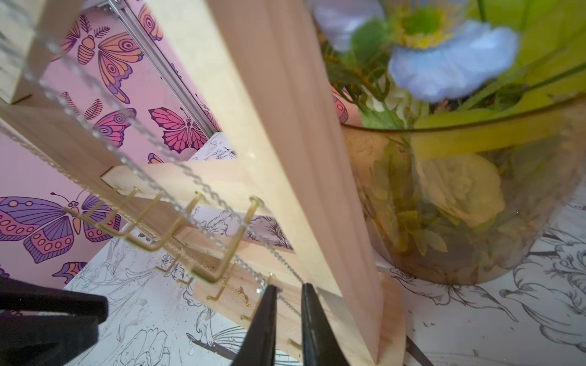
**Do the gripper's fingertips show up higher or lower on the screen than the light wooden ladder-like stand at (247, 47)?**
Lower.

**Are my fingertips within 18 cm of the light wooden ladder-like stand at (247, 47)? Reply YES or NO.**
YES.

